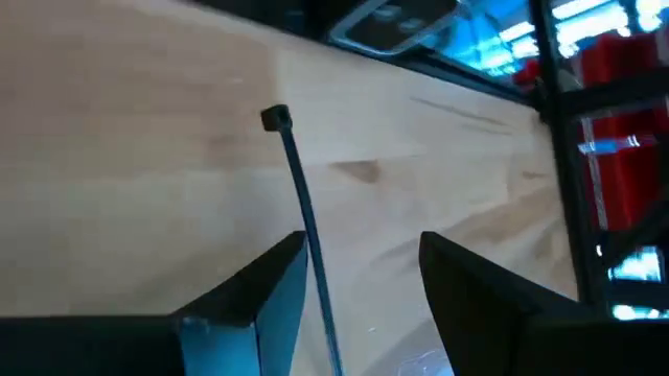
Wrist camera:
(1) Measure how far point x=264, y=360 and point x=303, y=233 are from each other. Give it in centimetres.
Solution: about 4.5 centimetres
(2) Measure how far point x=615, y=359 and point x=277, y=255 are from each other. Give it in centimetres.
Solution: about 6.5 centimetres
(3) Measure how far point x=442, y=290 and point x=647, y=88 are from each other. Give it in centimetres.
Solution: about 48.4 centimetres
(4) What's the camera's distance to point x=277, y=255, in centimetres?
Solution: about 8.4 centimetres
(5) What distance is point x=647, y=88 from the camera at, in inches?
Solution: about 15.6 inches
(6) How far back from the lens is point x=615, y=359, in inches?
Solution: about 1.6 inches
